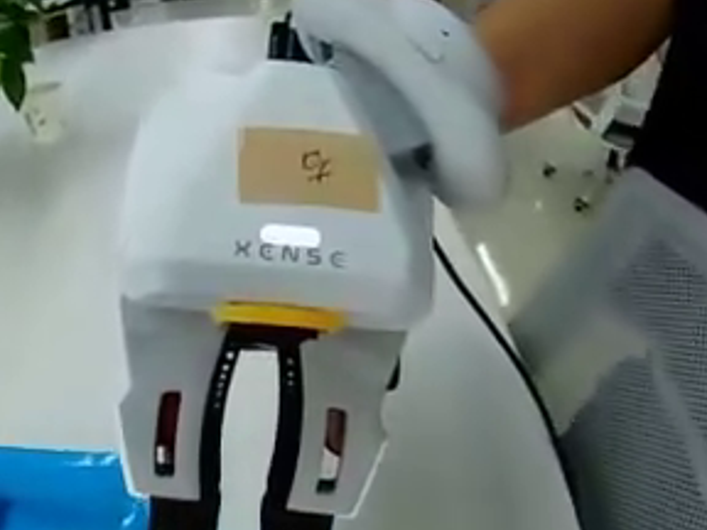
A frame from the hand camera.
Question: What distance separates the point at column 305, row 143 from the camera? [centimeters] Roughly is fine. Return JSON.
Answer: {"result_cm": 9}

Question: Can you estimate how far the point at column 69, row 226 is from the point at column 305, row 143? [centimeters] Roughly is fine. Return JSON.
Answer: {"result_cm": 47}

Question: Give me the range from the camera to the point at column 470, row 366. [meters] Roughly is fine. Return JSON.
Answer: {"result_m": 0.36}

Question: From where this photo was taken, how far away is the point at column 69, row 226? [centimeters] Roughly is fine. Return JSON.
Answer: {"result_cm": 47}

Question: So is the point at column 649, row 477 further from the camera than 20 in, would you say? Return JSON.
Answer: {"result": false}

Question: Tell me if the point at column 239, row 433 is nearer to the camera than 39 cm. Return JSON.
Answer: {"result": true}

